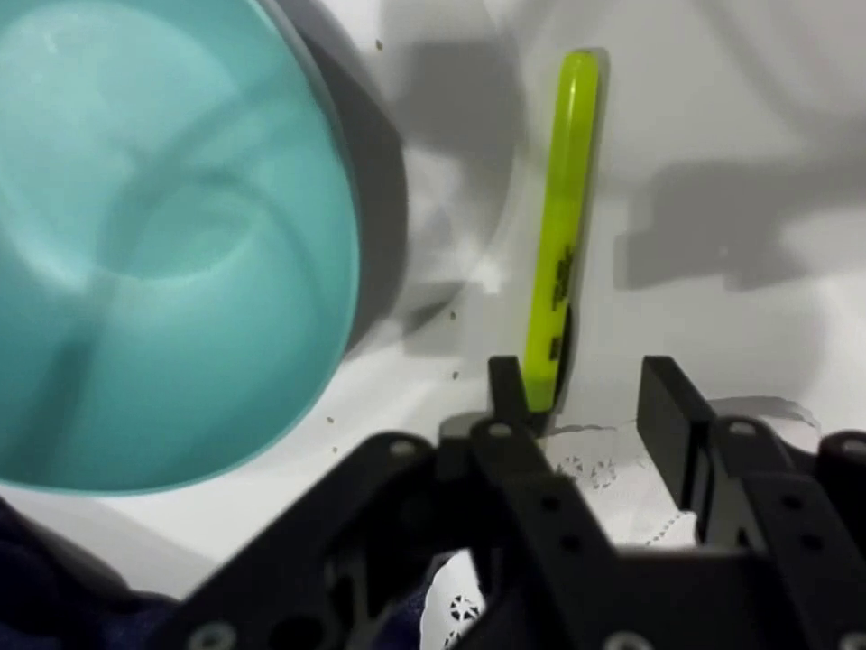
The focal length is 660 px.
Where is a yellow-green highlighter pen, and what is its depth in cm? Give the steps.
Pixel: (561, 227)
Endpoints: (536, 414), (584, 50)
Apparent size = sqrt((584 - 536)^2 + (414 - 50)^2) = 367 px
Actual size: about 13.0 cm
Distance = focal length * actual size / apparent size = 660 * 13.0 / 367 = 23.4 cm
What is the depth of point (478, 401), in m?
0.268
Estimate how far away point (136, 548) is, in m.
0.309
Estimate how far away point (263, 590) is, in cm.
8.6
